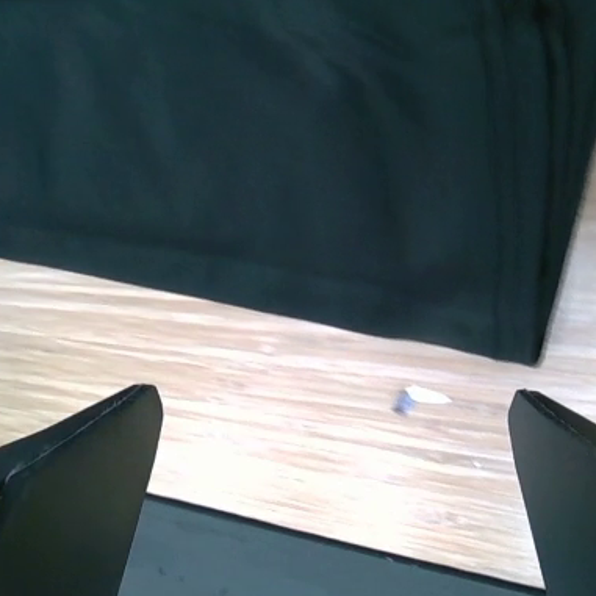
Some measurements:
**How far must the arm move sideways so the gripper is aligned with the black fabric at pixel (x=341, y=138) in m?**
0.002 m right

